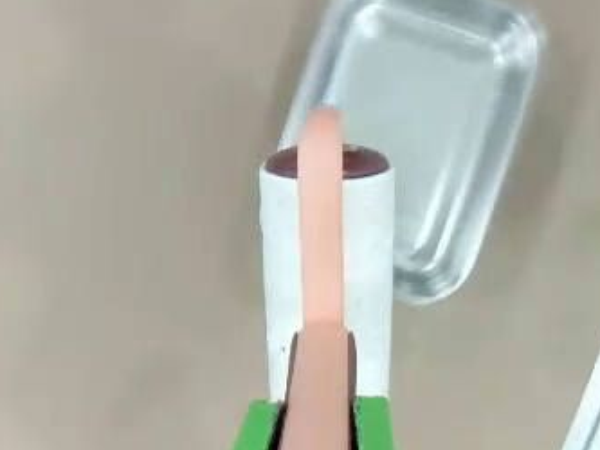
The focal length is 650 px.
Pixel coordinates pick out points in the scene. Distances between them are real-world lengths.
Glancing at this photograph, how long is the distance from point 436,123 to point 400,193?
5.3cm

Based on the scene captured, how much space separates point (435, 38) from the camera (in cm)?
41.8

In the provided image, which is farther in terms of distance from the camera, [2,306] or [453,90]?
[2,306]

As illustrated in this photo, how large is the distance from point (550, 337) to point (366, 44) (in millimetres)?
234

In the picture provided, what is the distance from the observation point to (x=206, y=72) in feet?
1.44

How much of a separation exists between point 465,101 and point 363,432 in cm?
33.2

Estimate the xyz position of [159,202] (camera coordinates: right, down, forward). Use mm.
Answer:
(-98, -16, 448)

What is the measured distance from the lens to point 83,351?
1.512 ft

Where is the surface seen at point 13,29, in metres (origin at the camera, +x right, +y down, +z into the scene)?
(-0.218, -0.152, 0.454)

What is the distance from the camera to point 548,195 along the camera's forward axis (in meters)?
0.42

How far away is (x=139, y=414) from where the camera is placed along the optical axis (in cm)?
45.9

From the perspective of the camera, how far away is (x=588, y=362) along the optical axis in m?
0.42

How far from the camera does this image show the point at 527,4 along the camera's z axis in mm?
412

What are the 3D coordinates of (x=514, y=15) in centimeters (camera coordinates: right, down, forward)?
(12.7, -12.6, 36.3)

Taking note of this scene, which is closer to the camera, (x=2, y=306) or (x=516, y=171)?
(x=516, y=171)

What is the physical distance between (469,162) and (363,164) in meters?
0.24

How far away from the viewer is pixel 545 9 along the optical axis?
411mm

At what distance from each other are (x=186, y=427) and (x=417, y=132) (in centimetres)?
26.4

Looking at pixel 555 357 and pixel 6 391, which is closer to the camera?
pixel 555 357

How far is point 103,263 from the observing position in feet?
1.49

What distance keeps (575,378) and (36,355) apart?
0.40 m
